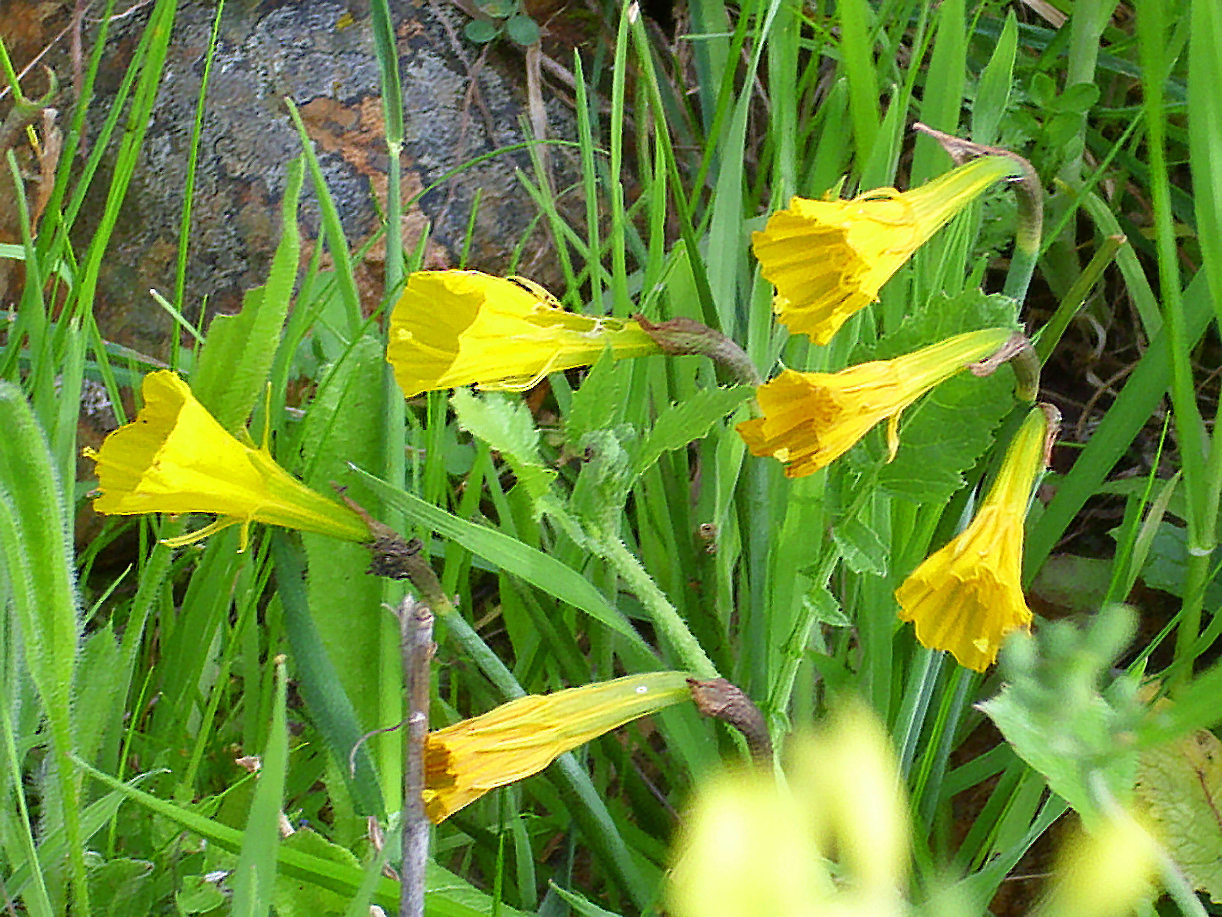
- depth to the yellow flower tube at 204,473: 8.0in
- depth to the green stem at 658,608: 8.1in
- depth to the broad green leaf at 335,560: 9.2in
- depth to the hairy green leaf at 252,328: 8.8in
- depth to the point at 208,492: 8.0in
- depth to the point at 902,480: 8.4in
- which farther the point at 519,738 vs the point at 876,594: The point at 876,594
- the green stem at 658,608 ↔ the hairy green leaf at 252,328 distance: 2.5in
